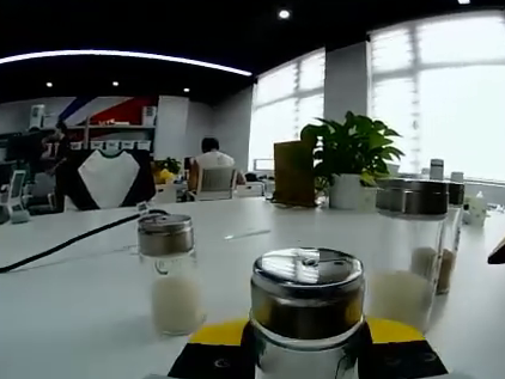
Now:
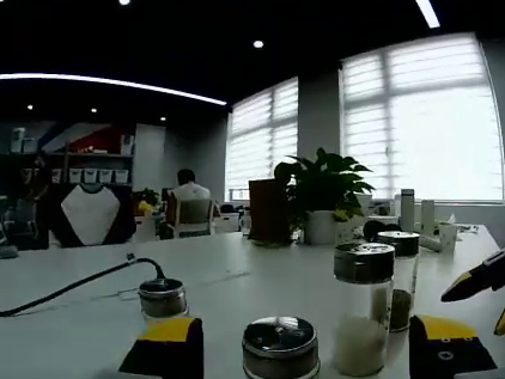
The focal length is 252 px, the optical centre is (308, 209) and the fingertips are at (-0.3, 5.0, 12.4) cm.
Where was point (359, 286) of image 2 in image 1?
[406, 225]
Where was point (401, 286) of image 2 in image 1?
[444, 240]
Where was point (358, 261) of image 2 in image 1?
[408, 189]
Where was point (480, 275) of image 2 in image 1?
out of view
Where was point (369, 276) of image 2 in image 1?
[419, 210]
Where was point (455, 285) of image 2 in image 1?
[502, 245]
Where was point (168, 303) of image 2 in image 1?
[169, 237]
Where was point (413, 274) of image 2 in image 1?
[457, 228]
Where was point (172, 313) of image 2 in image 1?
[175, 251]
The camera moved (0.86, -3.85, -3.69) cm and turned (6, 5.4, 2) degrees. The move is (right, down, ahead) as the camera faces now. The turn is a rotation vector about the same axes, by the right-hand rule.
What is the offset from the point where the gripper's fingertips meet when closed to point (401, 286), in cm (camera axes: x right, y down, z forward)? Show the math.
Match in image 1: (444, 240)
Lens distortion: too large to triangulate
Estimated depth ≈ 27.0 cm
Right of the camera ≈ 10.8 cm
Down from the camera ≈ 8.9 cm
Offset = (right, down, depth) - fingertips = (10.8, 8.9, 27.0) - (-0.3, 5.0, 12.4) = (11.1, 3.9, 14.6) cm
Would closing now pinch that exact spot? no
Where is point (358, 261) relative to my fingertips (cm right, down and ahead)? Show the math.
Match in image 1: (408, 189)
Lens distortion: small
With the camera's turn undone = (408, 189) rotated by (-6, -5.4, -2) degrees = (381, 213)
Parallax in y = 213 - 261 = -48 px
Pixels from centre = 213 - 209 = 4 px
Depth = (focal length · move down - pixels from centre · move ahead) / parallax = (252 · (-3.85) - 4 · (-3.69)) / (-48) = (-970.2 - (-14.76)) / (-48) = -955.44 / (-48) = 19.9 cm
Right of the camera = (x - centre x) · depth / focal length = (358 - 308) · 19.9 / 252 = 3.9 cm
Down from the camera = (y - centre y) · depth / focal length = (261 - 209) · 19.9 / 252 = 4.1 cm
Offset = (right, down, depth) - fingertips = (3.9, 4.1, 19.9) - (-0.3, 5.0, 12.4) = (4.2, -0.9, 7.5) cm
Would closing now pinch that exact spot? no
